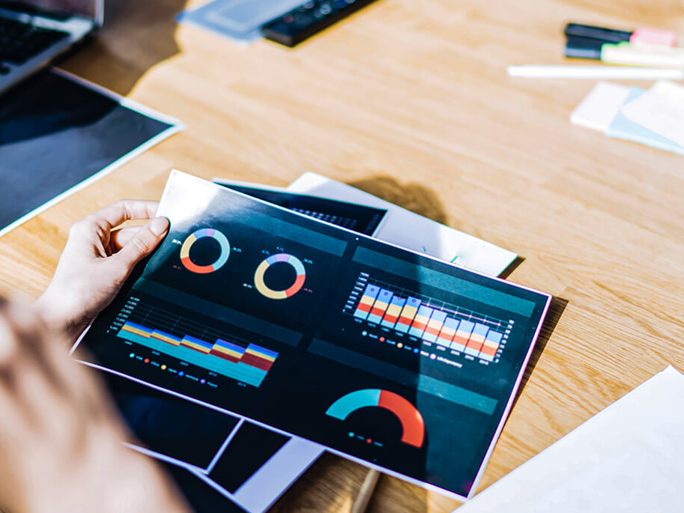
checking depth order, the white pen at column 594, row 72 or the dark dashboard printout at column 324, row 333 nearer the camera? The dark dashboard printout.
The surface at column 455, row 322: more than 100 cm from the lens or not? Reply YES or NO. NO
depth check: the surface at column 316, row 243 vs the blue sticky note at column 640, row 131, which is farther The blue sticky note at column 640, row 131, I'd say.
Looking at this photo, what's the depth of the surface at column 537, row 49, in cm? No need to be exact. It's roughly 79 cm from the lens.
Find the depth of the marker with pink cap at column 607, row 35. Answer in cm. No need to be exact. The depth is 78 cm.
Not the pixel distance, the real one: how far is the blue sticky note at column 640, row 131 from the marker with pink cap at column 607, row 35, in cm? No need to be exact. I get 15 cm.
